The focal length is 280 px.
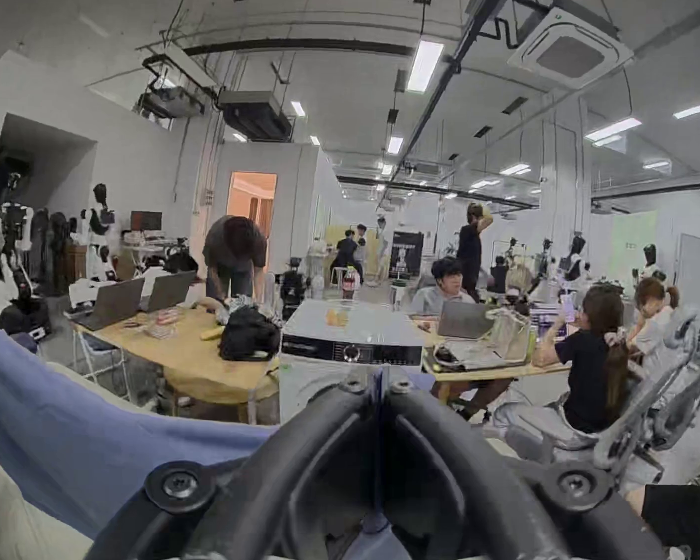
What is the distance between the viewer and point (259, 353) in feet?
3.618

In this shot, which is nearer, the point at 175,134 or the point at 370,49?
the point at 370,49

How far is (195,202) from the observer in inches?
199.59

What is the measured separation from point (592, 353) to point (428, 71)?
3463mm

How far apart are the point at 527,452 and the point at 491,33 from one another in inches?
149.41

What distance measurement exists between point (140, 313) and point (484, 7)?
11.805 feet

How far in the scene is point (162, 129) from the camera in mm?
4341

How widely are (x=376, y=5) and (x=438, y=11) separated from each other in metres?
0.834

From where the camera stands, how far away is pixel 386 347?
111.0cm

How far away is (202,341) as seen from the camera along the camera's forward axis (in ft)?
3.678

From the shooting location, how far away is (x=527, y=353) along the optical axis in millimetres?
1107

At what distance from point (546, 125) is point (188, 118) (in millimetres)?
7771

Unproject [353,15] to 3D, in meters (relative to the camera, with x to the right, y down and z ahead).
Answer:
(-0.043, -3.407, 2.580)

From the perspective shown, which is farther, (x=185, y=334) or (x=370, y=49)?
(x=370, y=49)

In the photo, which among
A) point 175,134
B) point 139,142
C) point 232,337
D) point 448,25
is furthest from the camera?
point 175,134

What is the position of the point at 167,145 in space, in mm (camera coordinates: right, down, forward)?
(-3829, -2590, 4600)

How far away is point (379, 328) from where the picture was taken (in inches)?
49.19

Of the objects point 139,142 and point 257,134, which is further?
point 257,134

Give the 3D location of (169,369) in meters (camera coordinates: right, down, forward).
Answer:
(-0.664, 0.343, 0.888)

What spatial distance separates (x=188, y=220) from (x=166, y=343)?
4.966 m

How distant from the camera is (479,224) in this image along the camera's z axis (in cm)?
244.0

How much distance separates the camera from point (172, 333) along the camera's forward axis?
1113 millimetres

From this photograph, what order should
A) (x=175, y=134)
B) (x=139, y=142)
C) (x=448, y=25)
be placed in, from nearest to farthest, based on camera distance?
(x=448, y=25) < (x=139, y=142) < (x=175, y=134)
